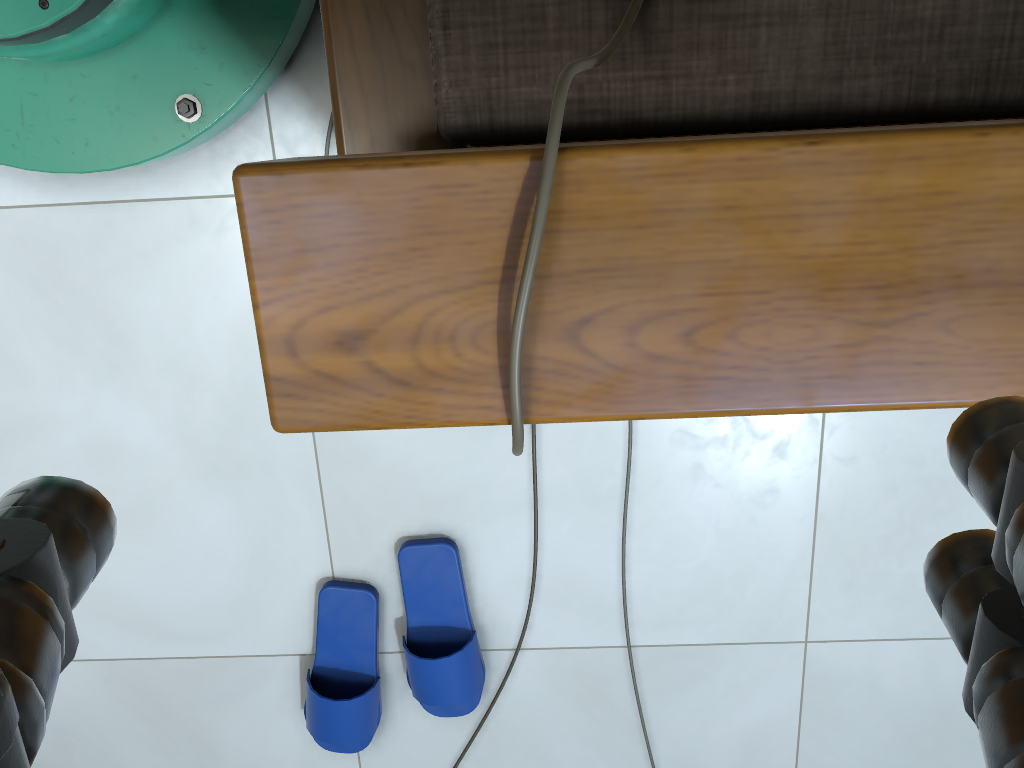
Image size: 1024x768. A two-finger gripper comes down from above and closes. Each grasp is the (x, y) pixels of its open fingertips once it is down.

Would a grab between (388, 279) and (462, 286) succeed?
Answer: No

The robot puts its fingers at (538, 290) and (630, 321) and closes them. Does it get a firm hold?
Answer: No

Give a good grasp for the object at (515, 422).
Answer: [[485, 290], [559, 298]]

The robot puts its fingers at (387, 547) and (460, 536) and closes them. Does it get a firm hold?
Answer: No

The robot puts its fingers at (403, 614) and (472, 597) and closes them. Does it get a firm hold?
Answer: Yes

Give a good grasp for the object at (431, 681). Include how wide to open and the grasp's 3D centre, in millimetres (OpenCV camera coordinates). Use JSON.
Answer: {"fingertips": [[403, 610], [475, 605]], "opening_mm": 90, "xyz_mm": [-90, 277, 960]}

